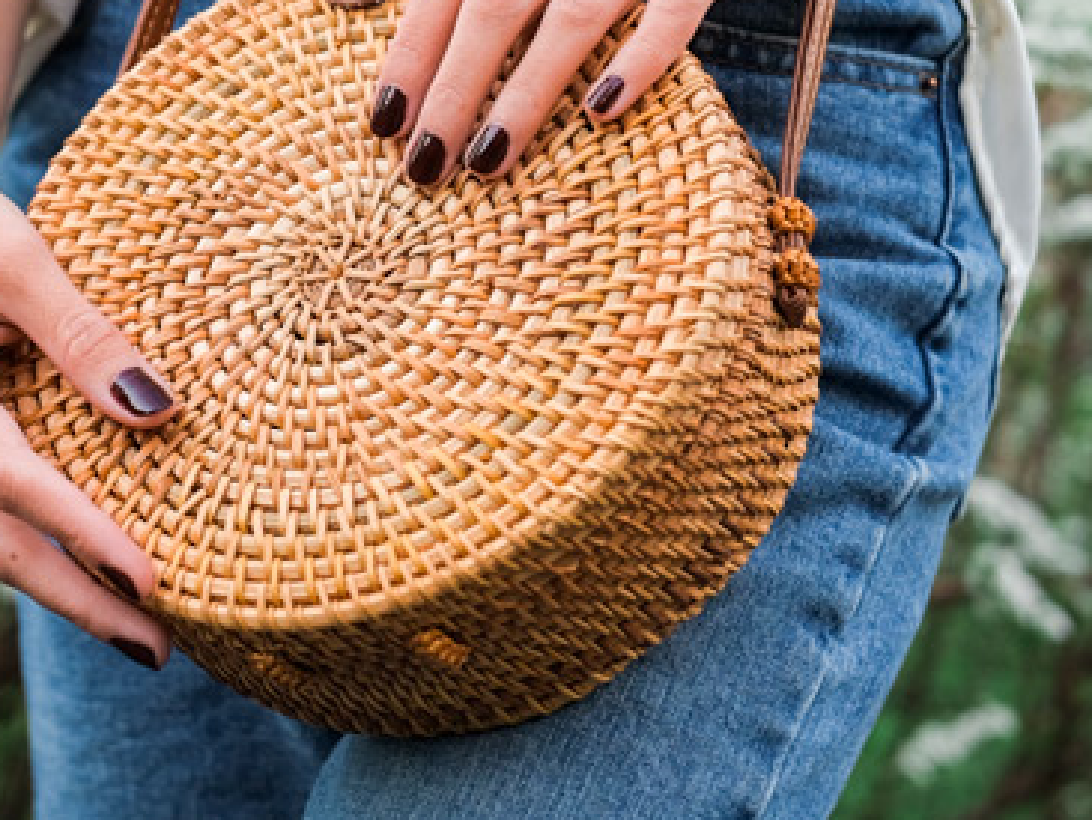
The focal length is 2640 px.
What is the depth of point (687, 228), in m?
0.630
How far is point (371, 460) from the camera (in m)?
0.635
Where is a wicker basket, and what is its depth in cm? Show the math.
Location: (416, 371)
Edges: (46, 180), (756, 538)
Span in pixels = √((756 - 46)² + (538 - 180)²) = 795 px
Actual span ≈ 19.5 cm
Distance = focal length × actual span / span in pixels = 2640 × 19.5 / 795 = 64.8 cm
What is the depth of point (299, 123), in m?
0.695
